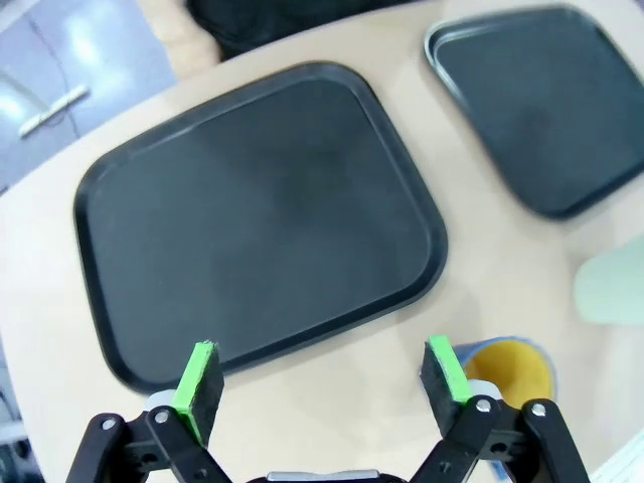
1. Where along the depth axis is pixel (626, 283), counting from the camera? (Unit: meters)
0.218 meters
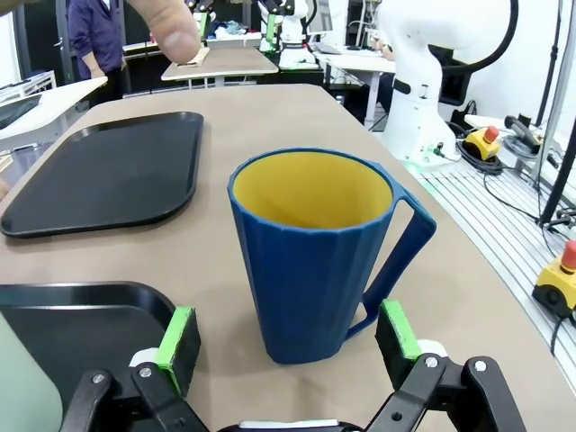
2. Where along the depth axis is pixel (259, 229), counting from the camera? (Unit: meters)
0.127 meters
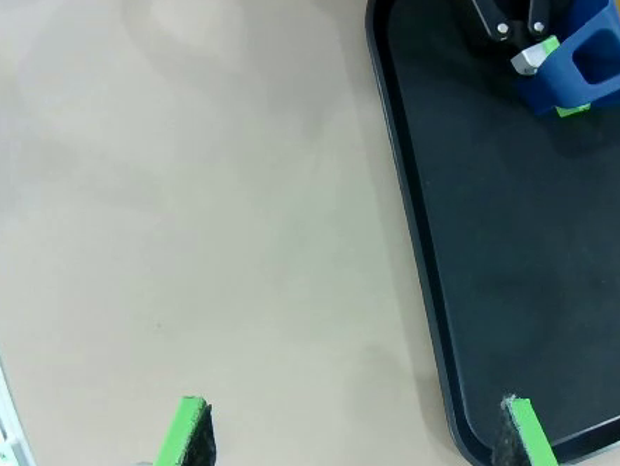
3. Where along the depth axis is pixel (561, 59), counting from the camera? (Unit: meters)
0.212 meters
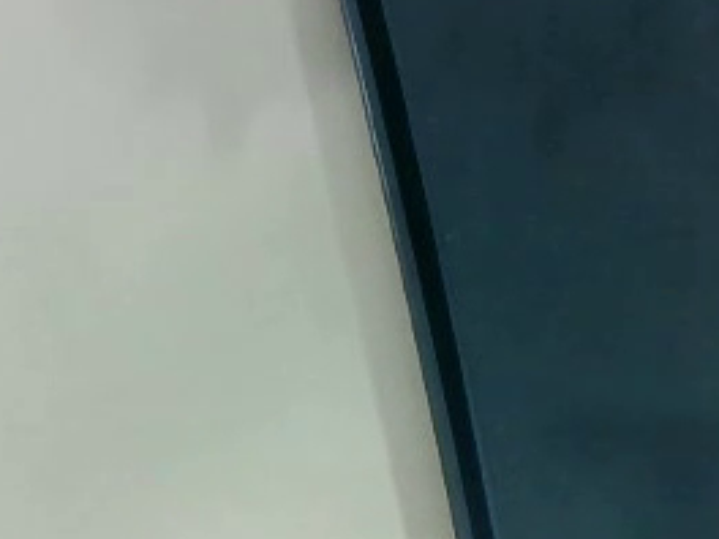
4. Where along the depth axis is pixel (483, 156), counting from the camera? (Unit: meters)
0.300 meters
